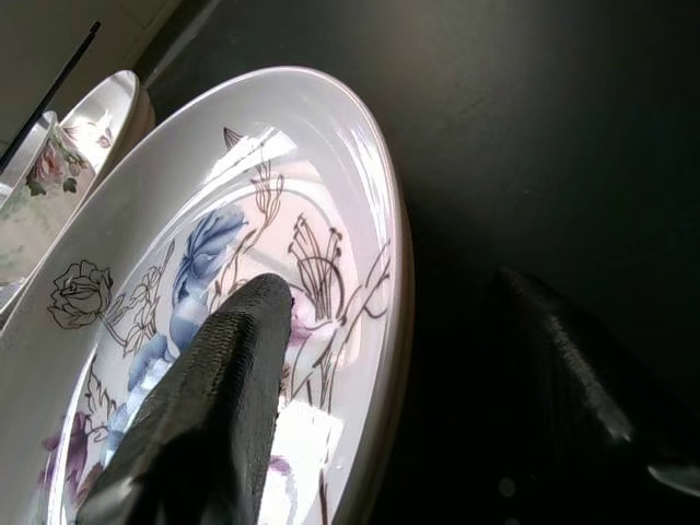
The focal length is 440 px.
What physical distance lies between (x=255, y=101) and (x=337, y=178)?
0.168 ft

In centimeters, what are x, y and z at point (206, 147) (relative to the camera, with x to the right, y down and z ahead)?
(-6.1, -4.7, 19.1)

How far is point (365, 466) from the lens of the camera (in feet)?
0.24

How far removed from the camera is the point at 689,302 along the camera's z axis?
0.09 m

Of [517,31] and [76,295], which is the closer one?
[517,31]

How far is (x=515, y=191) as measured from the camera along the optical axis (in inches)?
4.79

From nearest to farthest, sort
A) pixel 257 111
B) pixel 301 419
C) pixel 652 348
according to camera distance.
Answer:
1. pixel 652 348
2. pixel 301 419
3. pixel 257 111

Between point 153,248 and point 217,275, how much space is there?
57 millimetres

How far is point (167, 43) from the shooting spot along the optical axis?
0.48m

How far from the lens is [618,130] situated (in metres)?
0.11

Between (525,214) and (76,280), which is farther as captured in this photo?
(76,280)

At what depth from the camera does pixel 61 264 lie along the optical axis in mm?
206

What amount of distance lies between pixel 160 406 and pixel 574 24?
15.3 centimetres

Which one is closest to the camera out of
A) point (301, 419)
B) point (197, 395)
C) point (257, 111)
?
point (197, 395)

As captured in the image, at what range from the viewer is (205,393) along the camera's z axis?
6.2cm

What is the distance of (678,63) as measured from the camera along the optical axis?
11.0 cm

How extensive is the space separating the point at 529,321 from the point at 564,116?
7.0 cm

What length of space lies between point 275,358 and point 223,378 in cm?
2.2

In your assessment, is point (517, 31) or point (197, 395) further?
point (517, 31)

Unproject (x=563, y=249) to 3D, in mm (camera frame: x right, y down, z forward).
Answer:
(51, -2, 105)

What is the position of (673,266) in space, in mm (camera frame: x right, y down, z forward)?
(66, 2, 90)

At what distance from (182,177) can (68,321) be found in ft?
0.28

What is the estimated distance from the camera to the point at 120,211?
0.687ft
